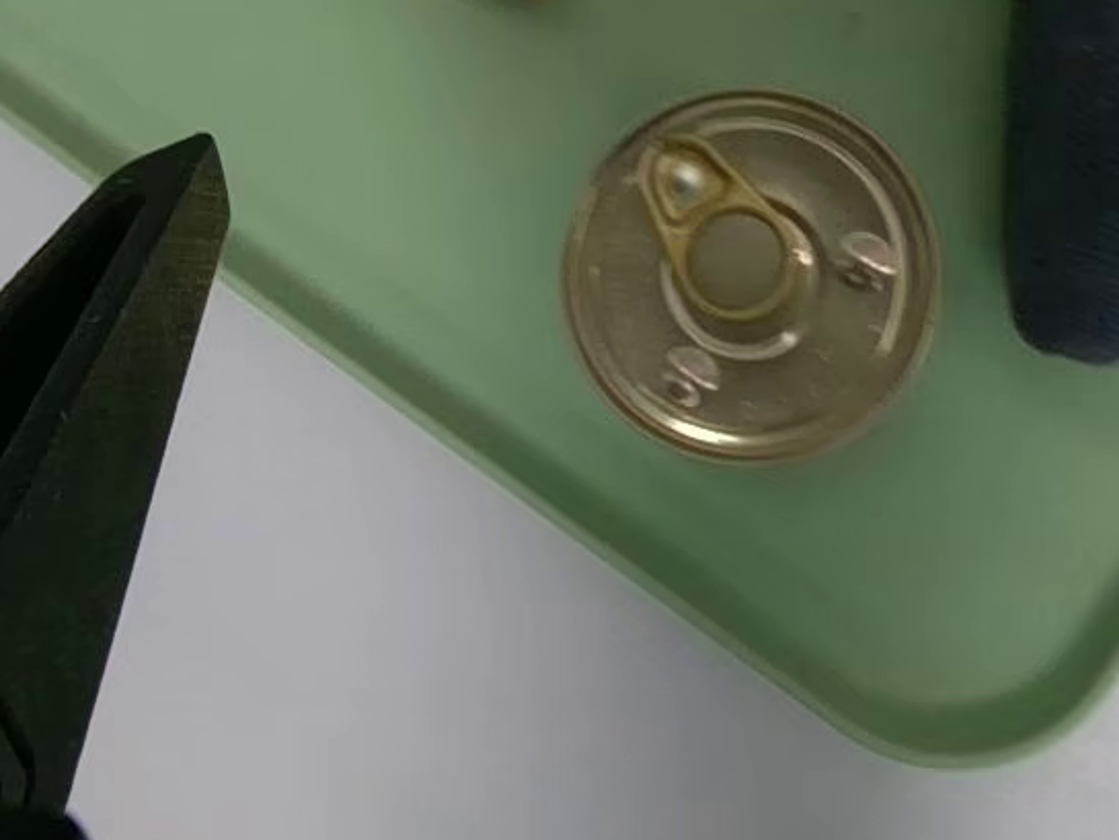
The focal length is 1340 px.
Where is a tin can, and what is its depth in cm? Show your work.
Pixel: (746, 263)
Opposite edges: (563, 278), (937, 278)
Size in pixels = 937 - 563 = 374 px
Real size ≈ 6.5 cm
Distance = focal length · real size / size in pixels = 1340 · 6.5 / 374 = 23.3 cm
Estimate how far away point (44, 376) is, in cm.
9.0
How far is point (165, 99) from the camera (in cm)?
29.4
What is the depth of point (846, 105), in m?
0.266
